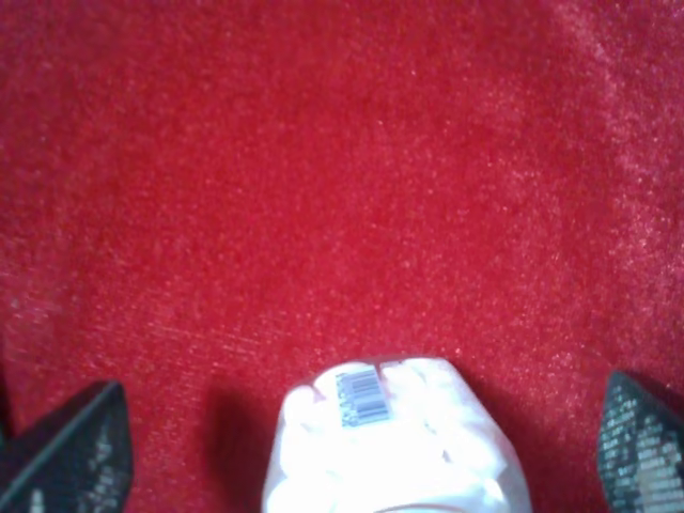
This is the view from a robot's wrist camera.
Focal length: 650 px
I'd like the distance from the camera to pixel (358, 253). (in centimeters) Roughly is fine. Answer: 15 centimeters
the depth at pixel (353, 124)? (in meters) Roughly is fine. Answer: 0.15 meters
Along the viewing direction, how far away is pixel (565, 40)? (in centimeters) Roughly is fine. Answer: 15 centimeters
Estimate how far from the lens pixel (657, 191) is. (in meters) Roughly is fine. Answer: 0.15 meters
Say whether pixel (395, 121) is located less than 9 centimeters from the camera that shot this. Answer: no
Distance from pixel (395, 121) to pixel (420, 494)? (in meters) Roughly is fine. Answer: 0.08 meters
